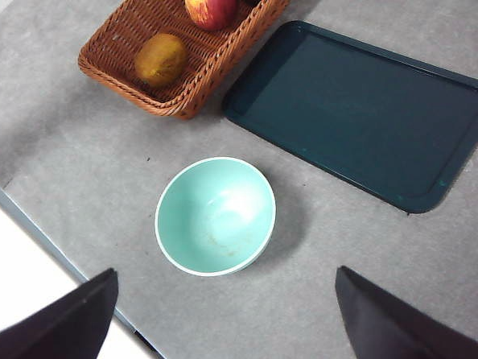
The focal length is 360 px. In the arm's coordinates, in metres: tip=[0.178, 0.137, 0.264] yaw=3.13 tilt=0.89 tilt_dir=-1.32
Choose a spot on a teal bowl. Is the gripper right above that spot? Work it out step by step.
Teal bowl: at (214, 215)
Spot straight below the gripper: (305, 344)
Gap right in the picture: about -0.087 m
Gap up in the picture: about 0.132 m
Picture right, in the arm's axes = (cos(yaw), sin(yaw)) = (cos(3.13), sin(3.13)) = (-1.000, 0.012)
Picture up, in the arm's axes = (-sin(yaw), cos(yaw)) = (-0.012, -1.000)
Move = gap right * picture right + gap up * picture up = -0.087 * (-1.000, 0.012) + 0.132 * (-0.012, -1.000) = (0.085, -0.133) m
New position = tip + move = (0.178, 0.137) + (0.085, -0.133) = (0.263, 0.004) m
Length of the move = sqrt(0.085^2 + (-0.133)^2) = 0.158 m
Lined up (within 0.02 m)? 0.158 >= 0.02, so no
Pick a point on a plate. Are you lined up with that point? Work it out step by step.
Plate: at (350, 105)
Spot straight below the gripper: (305, 344)
Gap right in the picture: about 0.074 m
Gap up in the picture: about 0.247 m
Picture right, in the arm's axes = (cos(yaw), sin(yaw)) = (cos(3.13), sin(3.13)) = (-1.000, 0.012)
Picture up, in the arm's axes = (-sin(yaw), cos(yaw)) = (-0.012, -1.000)
Move = gap right * picture right + gap up * picture up = 0.074 * (-1.000, 0.012) + 0.247 * (-0.012, -1.000) = (-0.077, -0.246) m
New position = tip + move = (0.178, 0.137) + (-0.077, -0.246) = (0.101, -0.109) m
Length of the move = sqrt((-0.077)^2 + (-0.246)^2) = 0.258 m
Lined up (within 0.02 m)? 0.258 >= 0.02, so no
